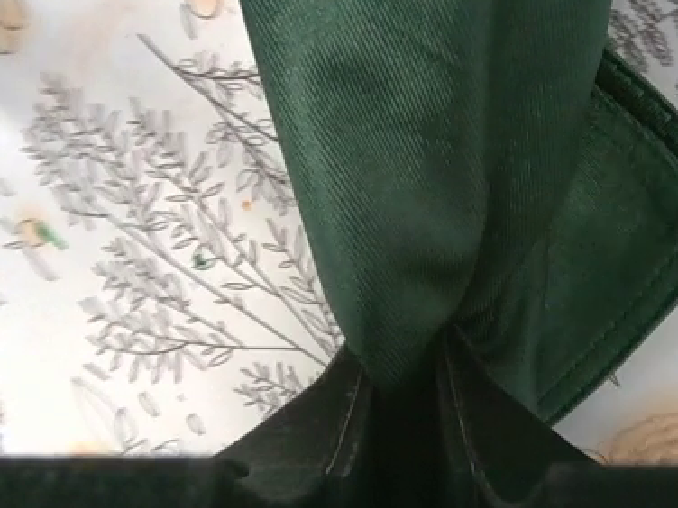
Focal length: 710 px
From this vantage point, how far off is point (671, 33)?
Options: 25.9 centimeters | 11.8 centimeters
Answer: 11.8 centimeters
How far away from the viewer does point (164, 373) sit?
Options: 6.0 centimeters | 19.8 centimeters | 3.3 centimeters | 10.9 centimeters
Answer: 19.8 centimeters
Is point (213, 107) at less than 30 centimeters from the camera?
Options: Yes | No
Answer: Yes
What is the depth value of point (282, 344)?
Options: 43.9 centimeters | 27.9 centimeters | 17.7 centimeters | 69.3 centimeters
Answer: 17.7 centimeters
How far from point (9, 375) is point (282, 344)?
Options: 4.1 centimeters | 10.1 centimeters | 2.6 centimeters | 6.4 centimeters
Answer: 10.1 centimeters
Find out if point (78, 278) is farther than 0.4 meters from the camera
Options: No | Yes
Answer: No
